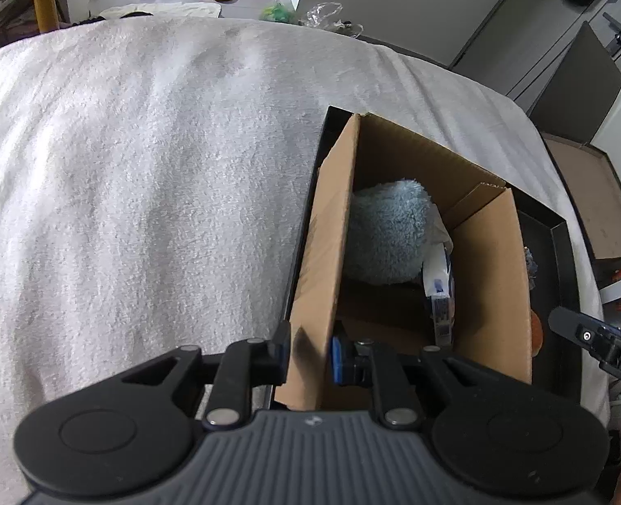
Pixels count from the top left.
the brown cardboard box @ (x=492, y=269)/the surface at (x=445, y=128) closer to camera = brown cardboard box @ (x=492, y=269)
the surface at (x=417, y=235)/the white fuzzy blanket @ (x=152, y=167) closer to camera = surface at (x=417, y=235)
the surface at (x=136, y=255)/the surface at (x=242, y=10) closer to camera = surface at (x=136, y=255)
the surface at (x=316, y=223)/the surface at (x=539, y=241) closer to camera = surface at (x=316, y=223)
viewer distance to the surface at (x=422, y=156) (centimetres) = 22
